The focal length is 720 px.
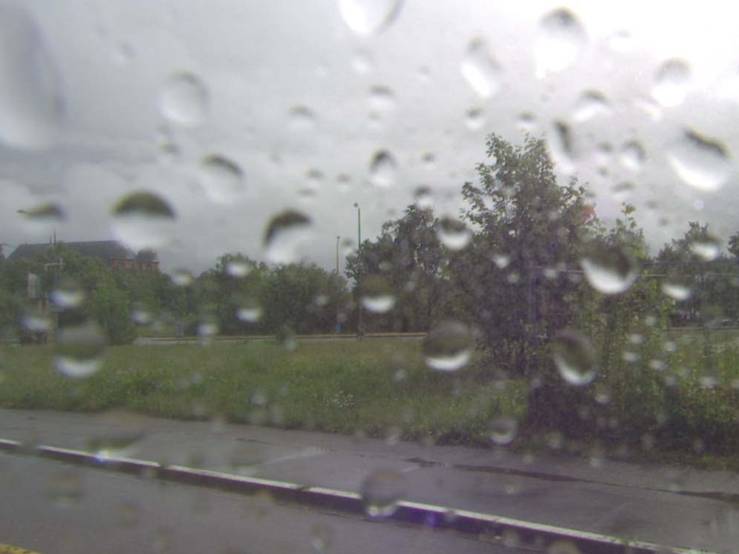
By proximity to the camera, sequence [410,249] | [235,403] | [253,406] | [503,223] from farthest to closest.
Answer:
[410,249]
[503,223]
[235,403]
[253,406]

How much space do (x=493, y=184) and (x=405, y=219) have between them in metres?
40.1

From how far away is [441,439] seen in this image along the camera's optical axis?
8340mm

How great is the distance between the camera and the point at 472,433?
8.24 metres

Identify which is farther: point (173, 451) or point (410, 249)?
point (410, 249)

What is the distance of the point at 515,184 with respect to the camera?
15.8 metres

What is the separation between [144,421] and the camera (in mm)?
11342

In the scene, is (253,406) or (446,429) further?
(253,406)

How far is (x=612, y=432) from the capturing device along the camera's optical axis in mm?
7679

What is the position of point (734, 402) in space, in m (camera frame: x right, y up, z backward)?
(3.83, -1.26, -7.06)

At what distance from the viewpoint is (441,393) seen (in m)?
11.9

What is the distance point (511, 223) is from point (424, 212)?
40227 millimetres

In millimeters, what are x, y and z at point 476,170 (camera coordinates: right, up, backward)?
(2446, 2327, -16401)

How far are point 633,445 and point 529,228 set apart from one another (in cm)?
867

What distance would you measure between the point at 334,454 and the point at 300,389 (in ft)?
8.86

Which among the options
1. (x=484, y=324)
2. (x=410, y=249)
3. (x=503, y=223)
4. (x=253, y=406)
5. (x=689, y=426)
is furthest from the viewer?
(x=410, y=249)

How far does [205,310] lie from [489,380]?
6833 centimetres

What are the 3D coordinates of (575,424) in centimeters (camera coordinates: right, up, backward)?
(235, -162, -798)

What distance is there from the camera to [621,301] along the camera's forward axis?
814 centimetres

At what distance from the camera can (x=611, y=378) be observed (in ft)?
25.8

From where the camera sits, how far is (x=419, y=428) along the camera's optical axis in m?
8.71

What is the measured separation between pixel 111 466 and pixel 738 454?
6521mm
